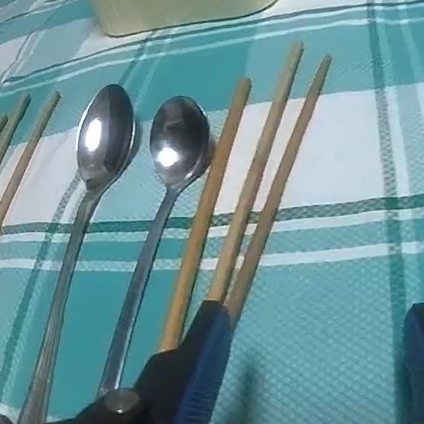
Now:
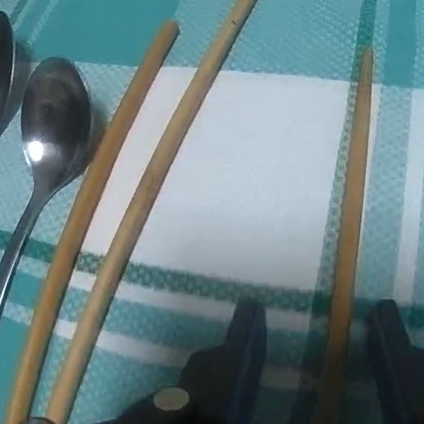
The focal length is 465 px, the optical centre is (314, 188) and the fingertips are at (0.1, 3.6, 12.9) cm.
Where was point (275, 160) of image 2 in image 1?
[338, 138]
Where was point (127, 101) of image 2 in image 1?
[227, 126]
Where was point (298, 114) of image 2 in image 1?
[344, 112]
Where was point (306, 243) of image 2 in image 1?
[370, 175]
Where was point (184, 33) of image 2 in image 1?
[254, 85]
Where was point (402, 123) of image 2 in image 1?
[414, 102]
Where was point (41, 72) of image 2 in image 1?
[166, 108]
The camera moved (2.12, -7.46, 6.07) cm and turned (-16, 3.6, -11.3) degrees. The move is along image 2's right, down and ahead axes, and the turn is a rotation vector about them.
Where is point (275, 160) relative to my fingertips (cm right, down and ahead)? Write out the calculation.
In image 1: (338, 138)
Lens distortion: small
With the camera's turn undone = (338, 138) rotated by (16, -3.6, 11.3) degrees = (333, 3)
Disparity in y = 3 − 160 = -157 px
Pixels from centre = 3 − 188 = -185 px
Depth = (focal length × move down − pixels from centre × move ahead) ÷ disparity = (465 × (-7.46) − (-185) × 6.07) ÷ (-157) = (-3468.9 − (-1122.95)) ÷ (-157) = -2345.95 ÷ (-157) = 14.9 cm
Right of the camera = (x − centre x) × depth ÷ focal length = (275 − 314) × 14.9 ÷ 465 = -1.2 cm
Down from the camera = (y − centre y) × depth ÷ focal length = (160 − 188) × 14.9 ÷ 465 = -0.9 cm
Offset = (right, down, depth) − fingertips = (-1.2, -0.9, 14.9) − (0.1, 3.6, 12.9) = (-1.3, -4.5, 2.0) cm
Between the fingers? no
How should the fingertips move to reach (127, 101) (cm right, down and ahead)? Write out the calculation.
In image 1: (227, 126)
Lens distortion: significant, but it mostly cancels in the depth
With the camera's turn undone = (227, 126) rotated by (16, -3.6, 11.3) degrees = (216, -38)
Disparity in y = -38 − 101 = -139 px
Pixels from centre = -38 − 188 = -226 px
Depth = (focal length × move down − pixels from centre × move ahead) ÷ disparity = (465 × (-7.46) − (-226) × 6.07) ÷ (-139) = (-3468.9 − (-1371.82)) ÷ (-139) = -2097.08 ÷ (-139) = 15.1 cm
Right of the camera ≈ -6.5 cm
Down from the camera ≈ -3.1 cm
Offset = (right, down, depth) − fingertips = (-6.5, -3.1, 15.1) − (0.1, 3.6, 12.9) = (-6.6, -6.7, 2.2) cm
Between the fingers? no
